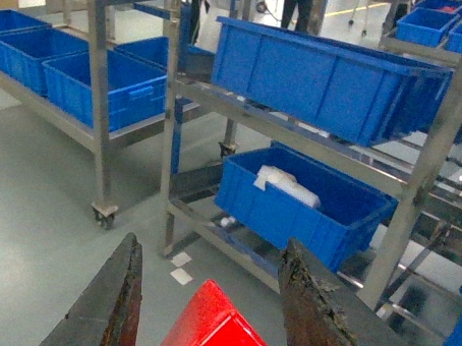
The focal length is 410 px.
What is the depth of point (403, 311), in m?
1.126
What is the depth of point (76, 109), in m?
1.537
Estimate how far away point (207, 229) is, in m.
1.236
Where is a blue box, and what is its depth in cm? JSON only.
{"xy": [336, 230], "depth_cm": 103.7}
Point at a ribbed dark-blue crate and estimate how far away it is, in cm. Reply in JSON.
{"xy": [370, 97], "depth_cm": 81.4}
